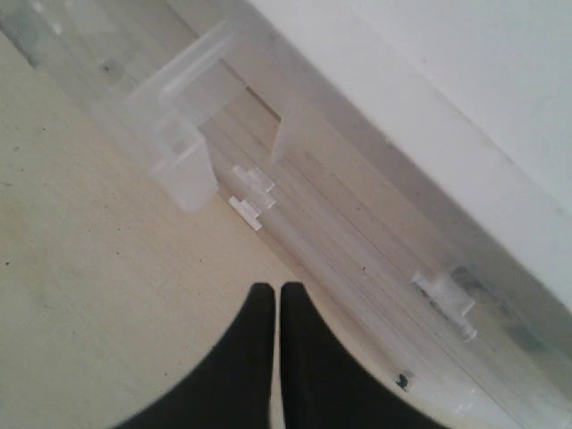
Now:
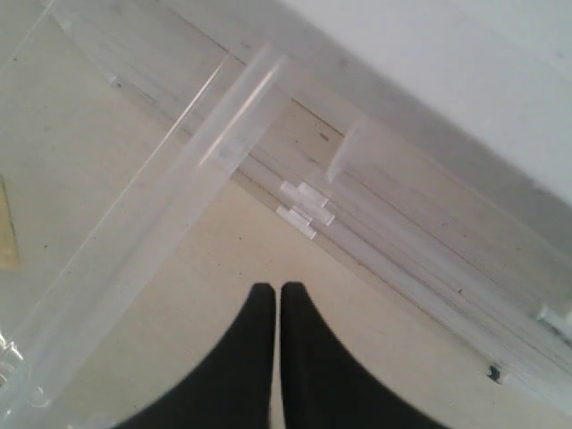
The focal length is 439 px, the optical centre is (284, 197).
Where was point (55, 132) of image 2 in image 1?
[24, 154]
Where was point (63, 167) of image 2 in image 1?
[29, 188]
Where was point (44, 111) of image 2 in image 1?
[13, 133]
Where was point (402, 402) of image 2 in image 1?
on the gripper
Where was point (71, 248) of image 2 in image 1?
[33, 267]
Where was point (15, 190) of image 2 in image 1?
out of view
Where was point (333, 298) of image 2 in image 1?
hidden
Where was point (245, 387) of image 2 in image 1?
on the gripper
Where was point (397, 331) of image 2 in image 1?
hidden
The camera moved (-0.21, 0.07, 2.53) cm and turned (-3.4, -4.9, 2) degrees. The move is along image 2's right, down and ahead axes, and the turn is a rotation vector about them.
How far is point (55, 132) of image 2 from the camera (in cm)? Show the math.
In image 1: (24, 154)
Lens distortion: small
Corrected for the turn = (24, 154) rotated by (3.4, 4.9, -2) degrees = (69, 138)
Parallax in x = 69 - 55 = 14 px
Pixels from centre = 69 - 284 = -215 px
Depth = (focal length · move right - pixels from centre · move ahead) / parallax = (439 · (-0.21) - (-215) · 2.53) / 14 = (-92.19 - (-543.95)) / 14 = 451.76 / 14 = 32.3 cm
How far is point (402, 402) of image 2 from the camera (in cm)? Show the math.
In image 1: it moves with the camera, so can't triangulate
Estimated depth ≈ 6.6 cm
